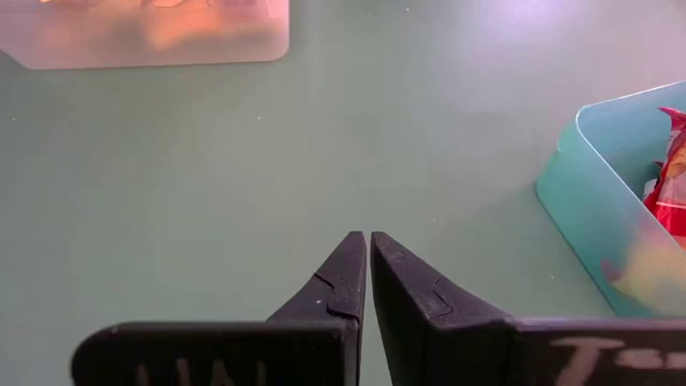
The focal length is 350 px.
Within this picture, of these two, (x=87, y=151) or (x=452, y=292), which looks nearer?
(x=452, y=292)

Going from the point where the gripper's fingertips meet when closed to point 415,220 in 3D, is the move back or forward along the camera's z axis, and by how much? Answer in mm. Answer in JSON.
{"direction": "forward", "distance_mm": 125}

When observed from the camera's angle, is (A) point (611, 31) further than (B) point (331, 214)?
Yes

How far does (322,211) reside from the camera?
23.6cm

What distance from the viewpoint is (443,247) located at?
22.5 centimetres

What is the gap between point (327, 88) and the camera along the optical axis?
294 mm

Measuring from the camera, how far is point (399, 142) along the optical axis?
26.6cm

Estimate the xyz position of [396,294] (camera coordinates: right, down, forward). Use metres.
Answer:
(0.012, 0.022, 0.077)

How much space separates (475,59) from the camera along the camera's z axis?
1.034ft

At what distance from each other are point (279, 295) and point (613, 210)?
19.0 centimetres

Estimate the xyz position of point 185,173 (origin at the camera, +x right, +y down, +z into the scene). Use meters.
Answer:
(-0.111, -0.014, 0.249)

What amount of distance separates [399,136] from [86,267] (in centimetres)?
22.8

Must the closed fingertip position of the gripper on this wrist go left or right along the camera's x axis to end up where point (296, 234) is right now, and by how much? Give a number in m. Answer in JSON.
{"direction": "left", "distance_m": 0.039}

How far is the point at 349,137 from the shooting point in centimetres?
26.7

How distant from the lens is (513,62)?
0.313m

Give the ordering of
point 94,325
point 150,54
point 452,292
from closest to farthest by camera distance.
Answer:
point 452,292 < point 94,325 < point 150,54

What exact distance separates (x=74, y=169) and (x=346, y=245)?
9.86 inches

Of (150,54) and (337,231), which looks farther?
(150,54)

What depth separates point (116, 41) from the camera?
286 mm

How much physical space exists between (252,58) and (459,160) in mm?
199

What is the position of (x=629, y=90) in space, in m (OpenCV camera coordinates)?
(0.250, -0.088, 0.298)

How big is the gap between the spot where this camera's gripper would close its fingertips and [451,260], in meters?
0.129

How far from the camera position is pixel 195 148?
0.853 ft

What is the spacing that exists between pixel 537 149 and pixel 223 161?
23.7 centimetres

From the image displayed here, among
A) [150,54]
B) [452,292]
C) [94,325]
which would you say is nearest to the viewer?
[452,292]

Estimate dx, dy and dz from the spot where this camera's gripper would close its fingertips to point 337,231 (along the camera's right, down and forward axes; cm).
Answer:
(-1.3, 0.6, 11.9)

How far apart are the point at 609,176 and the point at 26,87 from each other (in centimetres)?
42.8
